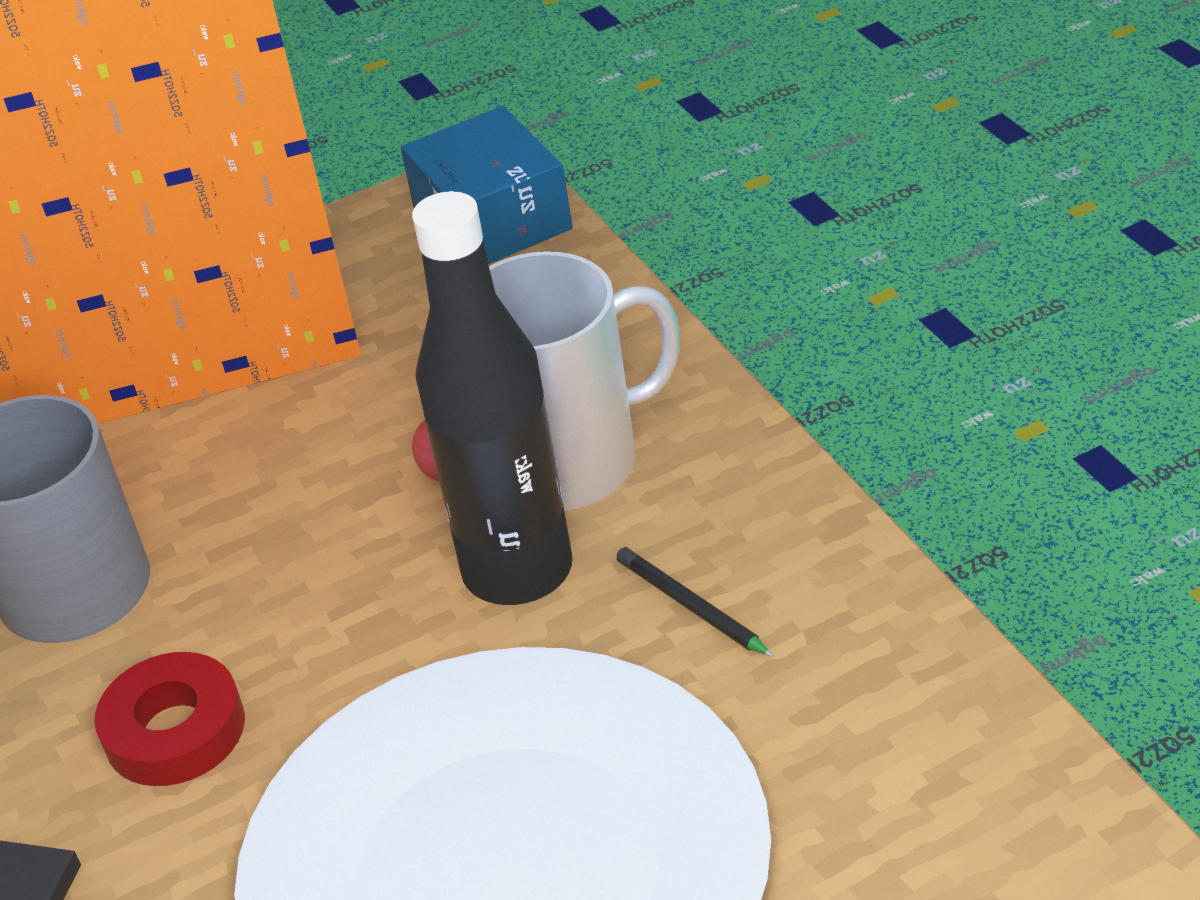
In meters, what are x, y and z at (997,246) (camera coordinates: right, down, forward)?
(0.461, -0.236, 2.421)

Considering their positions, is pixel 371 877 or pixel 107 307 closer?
pixel 371 877

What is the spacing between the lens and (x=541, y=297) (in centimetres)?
113.5

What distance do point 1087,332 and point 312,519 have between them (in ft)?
4.409

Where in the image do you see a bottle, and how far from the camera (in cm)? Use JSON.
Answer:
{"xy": [486, 417], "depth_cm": 99.9}

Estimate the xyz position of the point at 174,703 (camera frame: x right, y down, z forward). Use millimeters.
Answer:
(-216, 129, 1059)

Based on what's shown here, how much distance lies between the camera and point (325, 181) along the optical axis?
2681 mm

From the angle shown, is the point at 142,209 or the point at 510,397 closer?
the point at 510,397

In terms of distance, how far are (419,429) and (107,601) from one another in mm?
190

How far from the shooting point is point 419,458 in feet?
3.746

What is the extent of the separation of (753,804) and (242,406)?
0.440 meters

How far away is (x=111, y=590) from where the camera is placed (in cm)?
109.8

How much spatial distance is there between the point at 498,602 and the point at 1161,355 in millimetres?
1348

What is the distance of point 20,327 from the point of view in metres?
1.178

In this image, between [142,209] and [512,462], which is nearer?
[512,462]

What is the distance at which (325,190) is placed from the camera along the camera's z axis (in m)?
2.666

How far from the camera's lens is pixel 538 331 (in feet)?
3.776

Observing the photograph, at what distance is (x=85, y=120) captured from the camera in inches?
43.56

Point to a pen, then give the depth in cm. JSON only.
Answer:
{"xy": [691, 601], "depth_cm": 106.1}
